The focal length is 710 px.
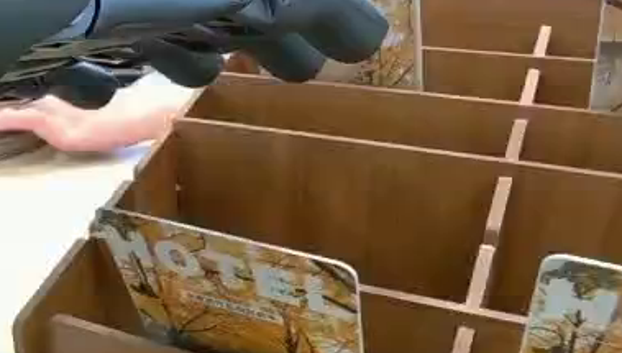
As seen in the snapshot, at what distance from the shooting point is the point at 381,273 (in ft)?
0.659

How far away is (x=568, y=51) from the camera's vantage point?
0.232m

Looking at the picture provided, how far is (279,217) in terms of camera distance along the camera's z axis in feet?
0.678

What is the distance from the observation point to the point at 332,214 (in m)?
0.201

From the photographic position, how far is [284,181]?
203 millimetres

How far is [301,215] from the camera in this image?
0.204 meters

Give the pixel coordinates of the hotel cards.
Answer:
[243,302]
